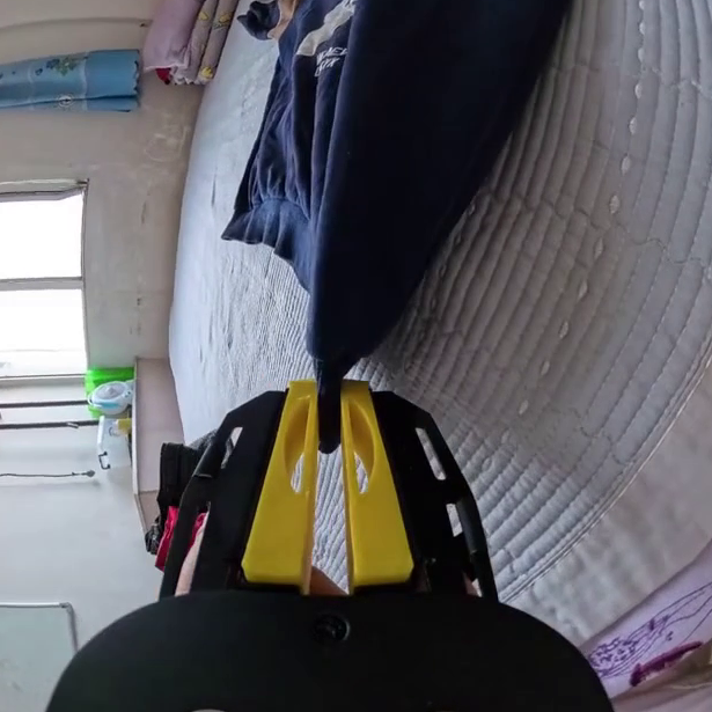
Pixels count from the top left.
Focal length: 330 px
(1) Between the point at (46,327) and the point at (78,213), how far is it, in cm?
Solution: approx 86.7 centimetres
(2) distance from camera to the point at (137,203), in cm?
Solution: The point at (137,203) sits about 150.4 centimetres away.
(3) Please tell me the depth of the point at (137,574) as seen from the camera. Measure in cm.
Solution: The point at (137,574) sits about 107.8 centimetres away.
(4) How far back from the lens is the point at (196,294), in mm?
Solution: 991 millimetres or so.
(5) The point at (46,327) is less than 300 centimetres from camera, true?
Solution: Yes
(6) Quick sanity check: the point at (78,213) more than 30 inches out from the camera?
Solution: Yes
